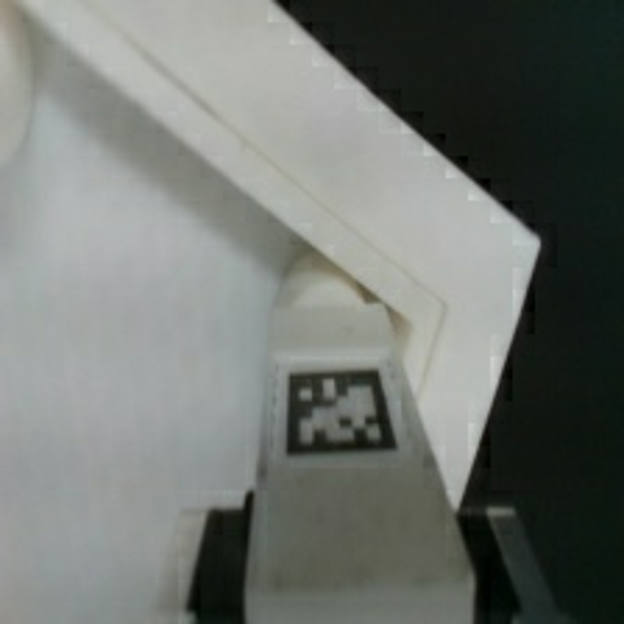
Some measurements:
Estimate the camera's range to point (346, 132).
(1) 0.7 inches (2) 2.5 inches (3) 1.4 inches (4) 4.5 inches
4
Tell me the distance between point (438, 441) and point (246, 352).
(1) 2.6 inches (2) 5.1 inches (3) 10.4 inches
1
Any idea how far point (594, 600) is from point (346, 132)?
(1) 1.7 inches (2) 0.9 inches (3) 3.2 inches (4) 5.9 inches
4
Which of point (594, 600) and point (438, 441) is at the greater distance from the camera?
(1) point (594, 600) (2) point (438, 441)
1
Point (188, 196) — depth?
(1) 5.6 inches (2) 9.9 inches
1
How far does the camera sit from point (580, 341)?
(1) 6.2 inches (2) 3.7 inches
1
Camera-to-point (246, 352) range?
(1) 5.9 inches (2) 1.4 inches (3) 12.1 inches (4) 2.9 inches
1
